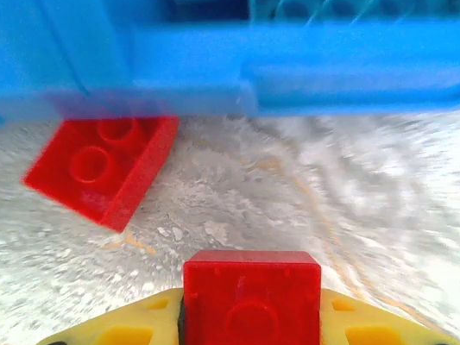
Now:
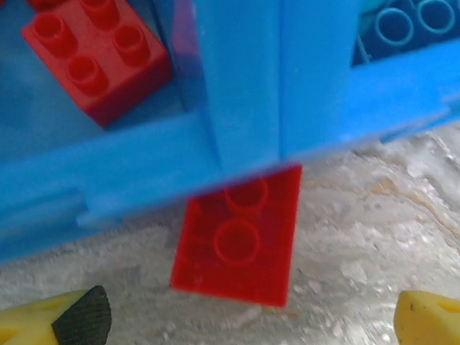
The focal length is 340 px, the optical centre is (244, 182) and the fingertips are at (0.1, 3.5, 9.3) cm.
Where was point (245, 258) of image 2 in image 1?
[92, 179]
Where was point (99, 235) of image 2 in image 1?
[8, 135]
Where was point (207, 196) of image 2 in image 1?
[83, 121]
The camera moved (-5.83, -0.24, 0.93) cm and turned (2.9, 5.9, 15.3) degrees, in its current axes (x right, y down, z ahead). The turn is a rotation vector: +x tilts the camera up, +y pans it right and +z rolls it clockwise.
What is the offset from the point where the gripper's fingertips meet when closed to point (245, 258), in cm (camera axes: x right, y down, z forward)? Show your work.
Same point in image 1: (92, 179)
Lens distortion: small
With the camera's turn undone = (92, 179) rotated by (-2.9, -5.9, -15.3) degrees = (55, 244)
Shift in x = 55 - 245 = -190 px
Pixels from centre = 55 - 244 = -189 px
Depth = (focal length · move right - pixels from centre · move ahead) / shift = (340 · (-5.83) - (-189) · 0.93) / (-190) = (-1982.2 - (-175.77)) / (-190) = -1806.43 / (-190) = 9.5 cm
Right of the camera = (x - centre x) · depth / focal length = (245 - 244) · 9.5 / 340 = 0.0 cm
Down from the camera = (y - centre y) · depth / focal length = (258 - 182) · 9.5 / 340 = 2.1 cm
Offset = (right, down, depth) - fingertips = (0.0, 2.1, 9.5) - (0.1, 3.5, 9.3) = (-0.1, -1.4, 0.2) cm
Between the fingers? maybe
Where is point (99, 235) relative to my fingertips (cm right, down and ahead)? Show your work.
Same point in image 1: (8, 135)
Lens distortion: small
With the camera's turn undone = (8, 135) rotated by (-2.9, -5.9, -15.3) degrees = (-50, 223)
Shift in x = -50 - 99 = -149 px
Pixels from centre = -50 - 244 = -294 px
Depth = (focal length · move right - pixels from centre · move ahead) / shift = (340 · (-5.83) - (-294) · 0.93) / (-149) = (-1982.2 - (-273.42)) / (-149) = -1708.78 / (-149) = 11.5 cm
Right of the camera = (x - centre x) · depth / focal length = (99 - 244) · 11.5 / 340 = -4.9 cm
Down from the camera = (y - centre y) · depth / focal length = (235 - 182) · 11.5 / 340 = 1.8 cm
Offset = (right, down, depth) - fingertips = (-4.9, 1.8, 11.5) - (0.1, 3.5, 9.3) = (-5.0, -1.7, 2.2) cm
Between the fingers? no
